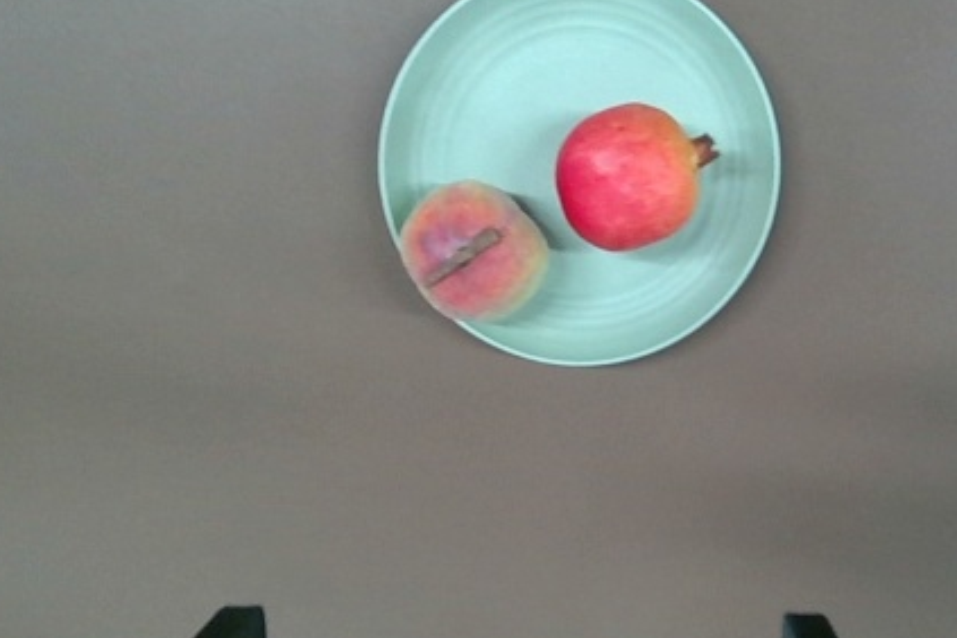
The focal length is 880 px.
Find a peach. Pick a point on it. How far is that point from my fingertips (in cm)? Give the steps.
Where the fingertips would meet: at (531, 632), depth ≈ 16.4 cm
Peach: at (476, 254), depth ≈ 46.9 cm
Forward = object depth - fingertip depth = 46.9 - 16.4 = 30.5 cm
Right of the fingertips ≈ -5.0 cm
Down from the fingertips ≈ -9.1 cm
Total distance = √(forward² + right² + down²) = √(30.5² + (-5.0)² + (-9.1)²) = 32.2 cm
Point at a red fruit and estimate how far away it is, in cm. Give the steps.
Position in the image: (625, 175)
Opposite edges: (562, 145), (694, 210)
Apparent size = √((694 - 562)² + (210 - 145)²) = 147 px
True size ≈ 7.6 cm
Depth = focal length · true size / apparent size = 880 · 7.6 / 147 = 45.5 cm
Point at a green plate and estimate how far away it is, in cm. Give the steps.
Position in the image: (550, 44)
Opposite edges: (460, 0), (705, 322)
Apparent size = √((705 - 460)² + (322 - 0)²) = 405 px
True size ≈ 22.8 cm
Depth = focal length · true size / apparent size = 880 · 22.8 / 405 = 49.5 cm
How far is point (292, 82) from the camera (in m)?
0.519
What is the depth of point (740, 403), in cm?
54.0
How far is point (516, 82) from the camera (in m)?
0.506
